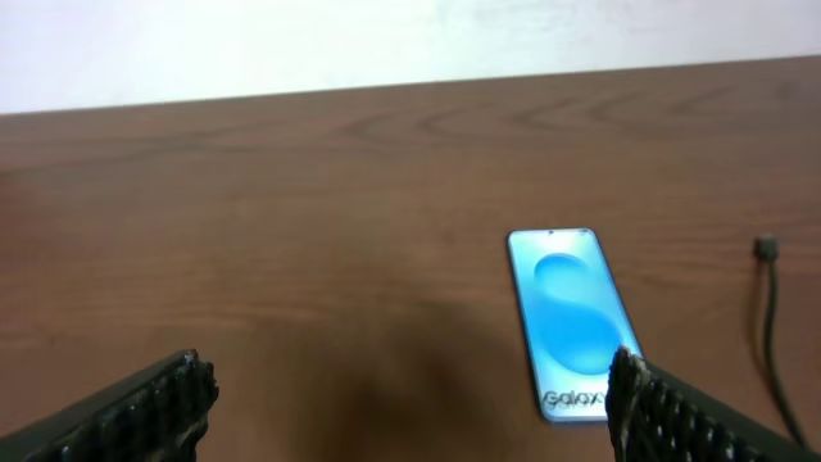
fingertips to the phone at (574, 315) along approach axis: 173 millimeters.
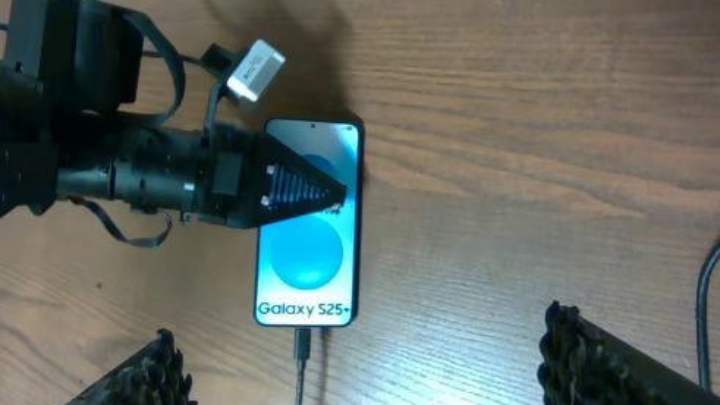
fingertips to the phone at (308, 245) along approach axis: 248 millimeters.
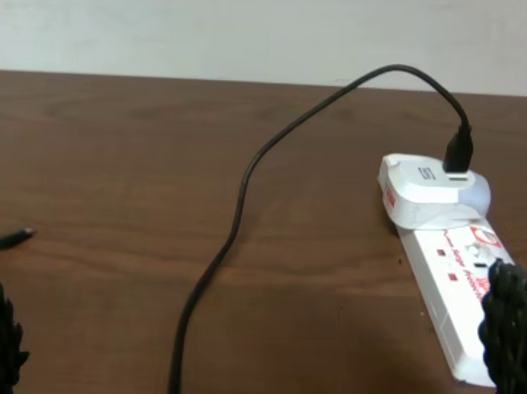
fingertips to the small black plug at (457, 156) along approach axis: 233 millimeters.
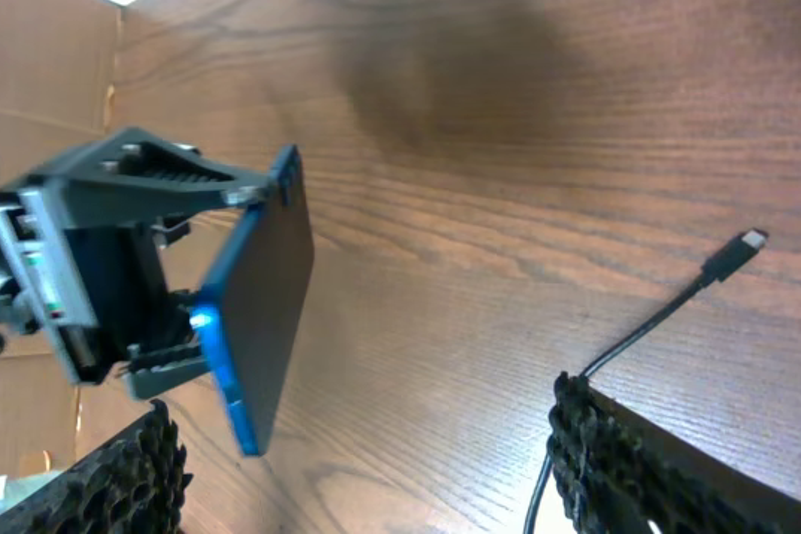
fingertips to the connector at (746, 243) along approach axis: 153 millimeters.
